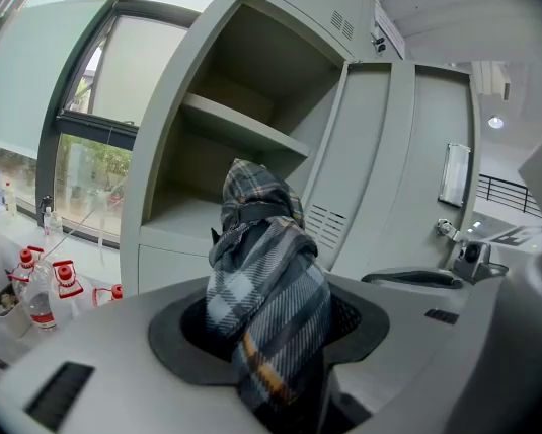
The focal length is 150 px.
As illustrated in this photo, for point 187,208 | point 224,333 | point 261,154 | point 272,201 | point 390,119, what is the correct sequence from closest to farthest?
point 224,333 < point 272,201 < point 390,119 < point 187,208 < point 261,154

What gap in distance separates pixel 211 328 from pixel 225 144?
57.9cm

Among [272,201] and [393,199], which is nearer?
[272,201]

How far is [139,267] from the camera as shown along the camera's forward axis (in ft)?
0.629

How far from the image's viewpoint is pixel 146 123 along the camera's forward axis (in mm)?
136

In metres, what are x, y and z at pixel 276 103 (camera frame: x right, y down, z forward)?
(0.024, -0.459, 0.525)

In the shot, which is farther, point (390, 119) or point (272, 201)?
point (390, 119)

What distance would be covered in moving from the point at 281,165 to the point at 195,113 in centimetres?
24.8

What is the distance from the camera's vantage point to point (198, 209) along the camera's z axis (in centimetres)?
34.1

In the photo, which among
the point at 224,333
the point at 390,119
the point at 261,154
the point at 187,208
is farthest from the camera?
the point at 261,154

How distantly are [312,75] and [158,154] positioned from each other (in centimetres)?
41.3

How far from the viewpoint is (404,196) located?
0.185 meters

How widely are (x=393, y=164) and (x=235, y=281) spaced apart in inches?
9.86

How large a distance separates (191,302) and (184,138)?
0.579 metres

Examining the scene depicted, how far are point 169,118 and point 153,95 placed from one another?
3.7 centimetres

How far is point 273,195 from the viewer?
118mm

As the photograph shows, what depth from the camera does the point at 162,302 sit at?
0.218ft

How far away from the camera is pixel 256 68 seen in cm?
34.1

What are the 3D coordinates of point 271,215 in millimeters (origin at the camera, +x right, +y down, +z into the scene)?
(0, -1, 110)

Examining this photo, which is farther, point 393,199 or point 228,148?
point 228,148

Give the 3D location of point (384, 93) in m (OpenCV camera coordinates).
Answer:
(0.204, -0.210, 0.183)

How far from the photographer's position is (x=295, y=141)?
28.4 centimetres

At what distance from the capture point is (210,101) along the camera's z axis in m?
0.196
